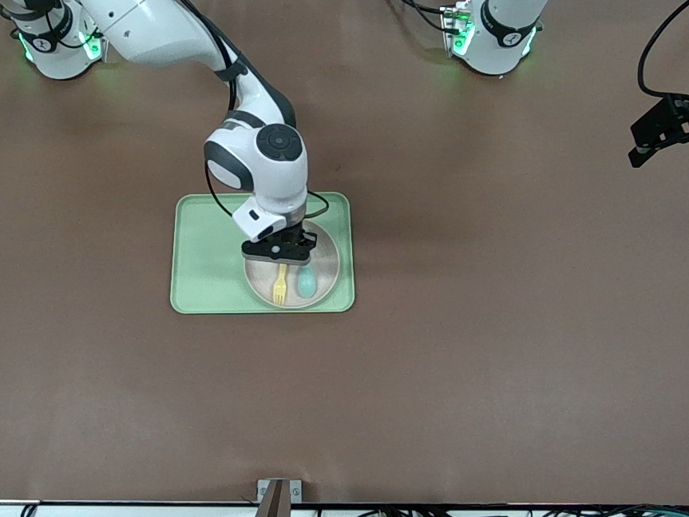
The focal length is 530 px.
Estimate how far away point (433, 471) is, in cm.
97.4
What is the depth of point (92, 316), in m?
1.09
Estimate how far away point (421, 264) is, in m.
1.11
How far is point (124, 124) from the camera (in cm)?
125.6
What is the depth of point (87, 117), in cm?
126.8
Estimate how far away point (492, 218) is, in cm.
115.4
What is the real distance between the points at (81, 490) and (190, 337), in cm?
33.7
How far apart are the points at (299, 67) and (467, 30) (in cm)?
41.0
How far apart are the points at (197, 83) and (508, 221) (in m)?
0.79
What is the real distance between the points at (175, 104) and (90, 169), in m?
0.25
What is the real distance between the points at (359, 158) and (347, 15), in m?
0.41
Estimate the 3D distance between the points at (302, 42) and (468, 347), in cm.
82.3
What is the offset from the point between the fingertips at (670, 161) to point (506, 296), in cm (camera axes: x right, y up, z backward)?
0.5, -21.5, -45.5
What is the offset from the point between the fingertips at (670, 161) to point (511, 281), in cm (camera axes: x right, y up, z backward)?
2.0, -18.5, -46.9
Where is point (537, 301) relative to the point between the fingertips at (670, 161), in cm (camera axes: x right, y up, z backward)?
6.6, -22.4, -45.0
